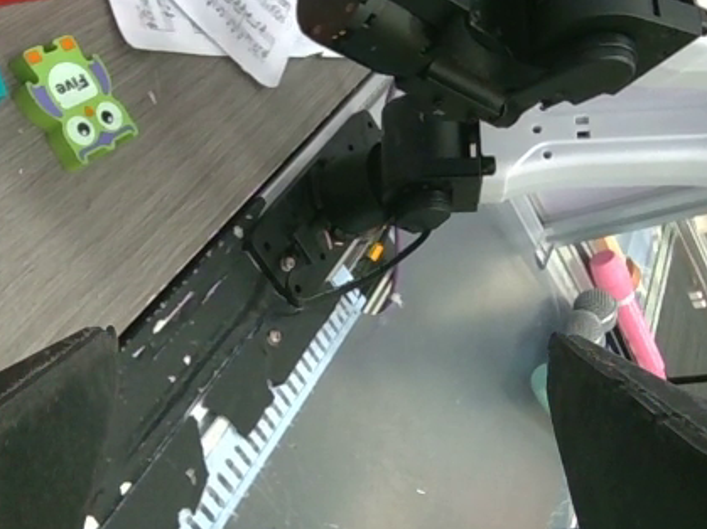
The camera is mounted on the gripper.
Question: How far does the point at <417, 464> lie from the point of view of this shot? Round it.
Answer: Depth: 62 cm.

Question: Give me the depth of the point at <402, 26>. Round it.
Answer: That's 32 cm.

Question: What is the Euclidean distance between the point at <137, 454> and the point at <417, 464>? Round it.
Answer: Looks like 27 cm.

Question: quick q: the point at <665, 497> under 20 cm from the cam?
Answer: Yes

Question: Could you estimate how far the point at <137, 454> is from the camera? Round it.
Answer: Close to 42 cm.

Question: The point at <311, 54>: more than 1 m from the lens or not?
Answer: No

